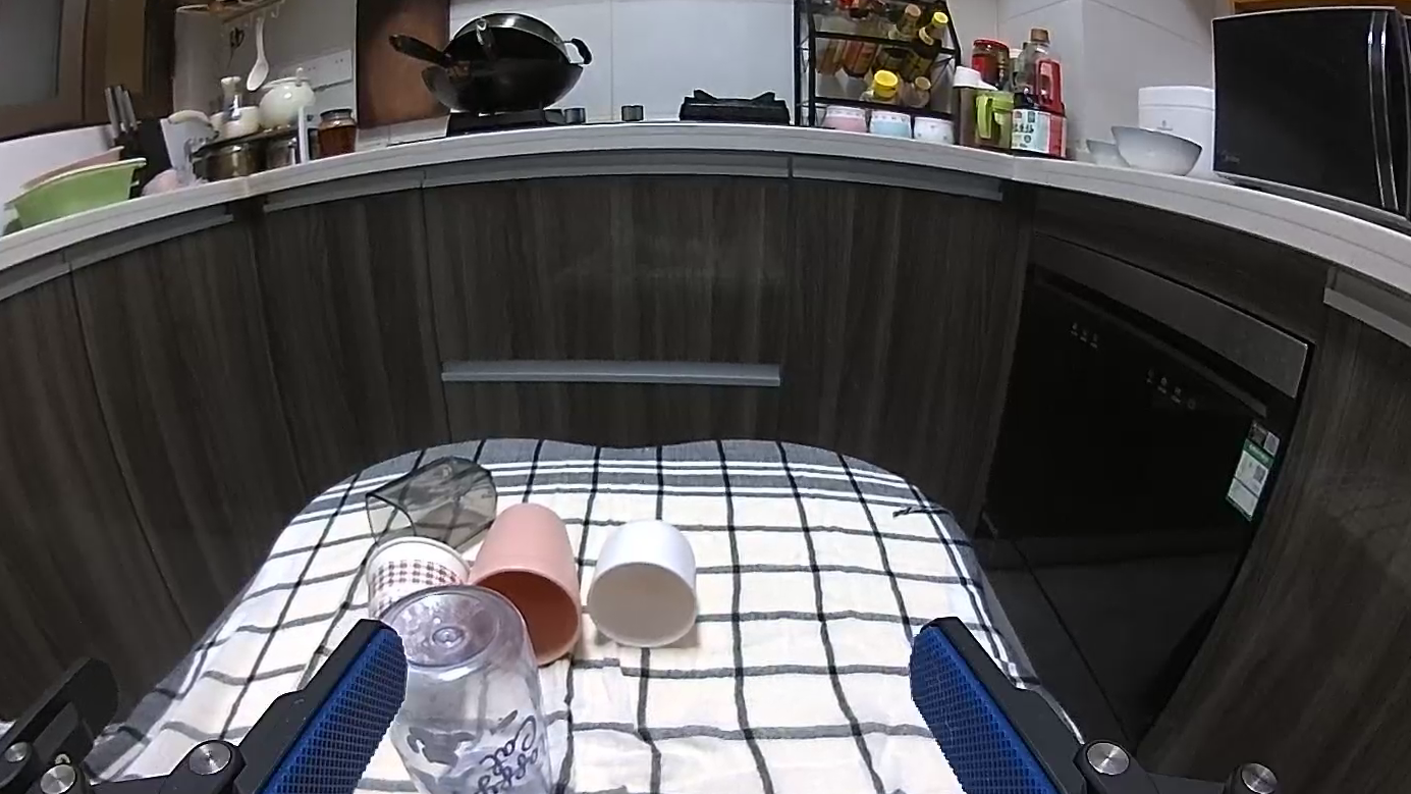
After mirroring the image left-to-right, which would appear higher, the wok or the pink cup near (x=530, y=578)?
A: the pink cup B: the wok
B
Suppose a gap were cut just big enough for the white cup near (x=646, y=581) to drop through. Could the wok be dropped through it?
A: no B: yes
A
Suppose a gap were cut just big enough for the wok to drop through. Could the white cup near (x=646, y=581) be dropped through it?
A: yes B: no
A
